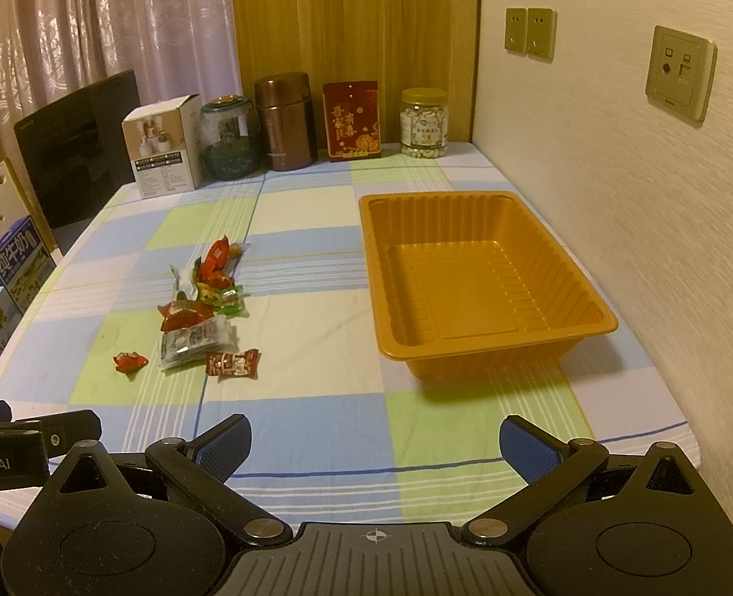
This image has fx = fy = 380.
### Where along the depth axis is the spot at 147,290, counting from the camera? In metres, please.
I'd estimate 0.467 metres.

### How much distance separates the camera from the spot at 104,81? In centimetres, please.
Depth: 72.8 centimetres.

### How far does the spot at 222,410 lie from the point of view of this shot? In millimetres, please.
Its depth is about 321 millimetres.

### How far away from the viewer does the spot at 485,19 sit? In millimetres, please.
Close to 618 millimetres.

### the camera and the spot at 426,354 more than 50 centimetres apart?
No.

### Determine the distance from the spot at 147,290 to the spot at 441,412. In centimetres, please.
About 41.5 centimetres apart.

